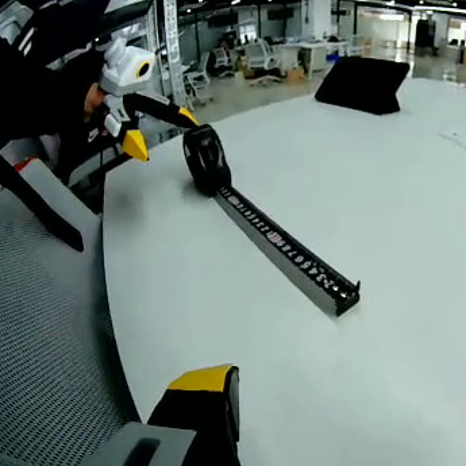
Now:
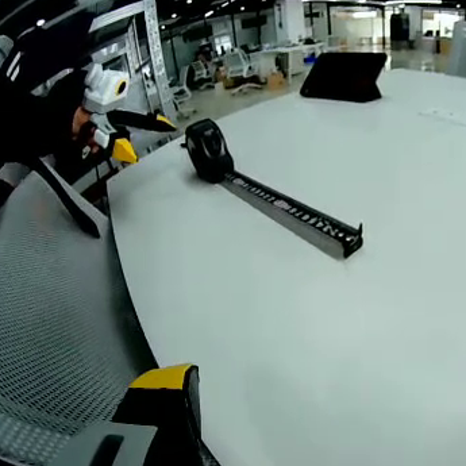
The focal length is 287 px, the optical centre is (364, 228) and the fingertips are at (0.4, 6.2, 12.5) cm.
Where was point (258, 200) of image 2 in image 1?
[251, 228]
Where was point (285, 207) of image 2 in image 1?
[278, 242]
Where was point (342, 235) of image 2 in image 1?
[337, 289]
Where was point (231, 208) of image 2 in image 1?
[224, 231]
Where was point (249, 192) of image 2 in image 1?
[242, 216]
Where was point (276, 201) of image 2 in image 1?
[269, 233]
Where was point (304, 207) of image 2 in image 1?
[299, 246]
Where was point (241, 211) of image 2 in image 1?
[233, 237]
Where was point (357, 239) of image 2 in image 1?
[353, 296]
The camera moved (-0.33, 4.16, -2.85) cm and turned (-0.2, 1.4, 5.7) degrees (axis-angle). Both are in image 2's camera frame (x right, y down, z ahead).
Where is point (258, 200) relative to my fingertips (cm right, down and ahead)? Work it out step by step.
Match in image 1: (251, 228)
Lens distortion: small
Corrected for the turn = (251, 228) rotated by (0.2, -1.4, -5.7) degrees = (243, 239)
Disparity in y = 239 − 200 = 39 px
Pixels from centre = 239 − 228 = 11 px
Depth = (focal length × move down − pixels from centre × move ahead) ÷ disparity = (287 × 4.16 − 11 × (-2.85)) ÷ 39 = (1193.92 − (-31.35)) ÷ 39 = 1225.27 ÷ 39 = 31.4 cm
Right of the camera ≈ -12.1 cm
Down from the camera ≈ -3.2 cm
From the fingertips = (right, down, depth) − fingertips = (-12.1, -3.2, 31.4) − (0.4, 6.2, 12.5) = (-12.5, -9.4, 18.9) cm
Between the fingers? no
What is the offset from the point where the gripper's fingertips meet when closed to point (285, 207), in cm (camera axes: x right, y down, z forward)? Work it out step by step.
Match in image 1: (278, 242)
Lens distortion: small
Corrected for the turn = (278, 242) rotated by (0.2, -1.4, -5.7) degrees = (272, 250)
Disparity in y = 250 − 207 = 43 px
Pixels from centre = 250 − 228 = 22 px
Depth = (focal length × move down − pixels from centre × move ahead) ÷ disparity = (287 × 4.16 − 22 × (-2.85)) ÷ 43 = (1193.92 − (-62.7)) ÷ 43 = 1256.62 ÷ 43 = 29.2 cm
Right of the camera ≈ -8.2 cm
Down from the camera ≈ -2.2 cm
From the fingertips = (right, down, depth) − fingertips = (-8.2, -2.2, 29.2) − (0.4, 6.2, 12.5) = (-8.6, -8.4, 16.7) cm
Between the fingers? no
